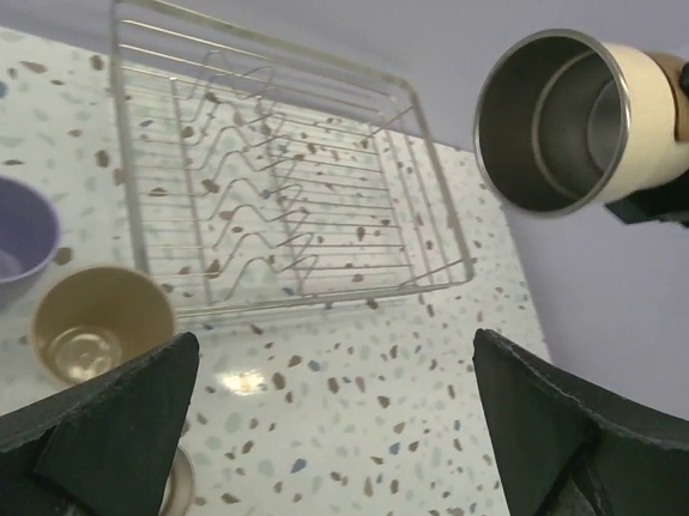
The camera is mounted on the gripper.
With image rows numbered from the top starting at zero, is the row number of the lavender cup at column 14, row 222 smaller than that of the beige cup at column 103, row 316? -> yes
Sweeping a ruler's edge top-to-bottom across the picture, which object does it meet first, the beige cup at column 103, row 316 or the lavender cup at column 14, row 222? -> the lavender cup
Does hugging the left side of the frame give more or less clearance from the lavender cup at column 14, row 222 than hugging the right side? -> less
